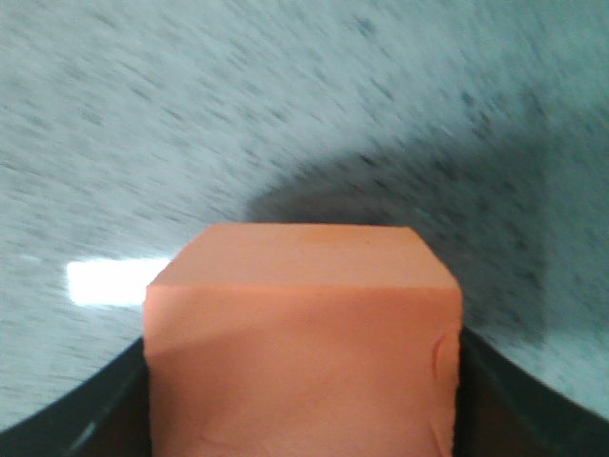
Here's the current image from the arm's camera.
From the viewpoint of this photo, pixel (500, 304) is 157 mm away.
The distance from the camera to pixel (397, 200) comes out to 156 mm.
Looking at pixel (38, 439) and pixel (554, 76), what sits nearer the lens is pixel (38, 439).
From pixel (281, 75) to pixel (412, 234) it is 68 mm.
Pixel (412, 234) is at a depth of 124 mm.
From the viewpoint of this photo, pixel (281, 75) is 153 mm away.
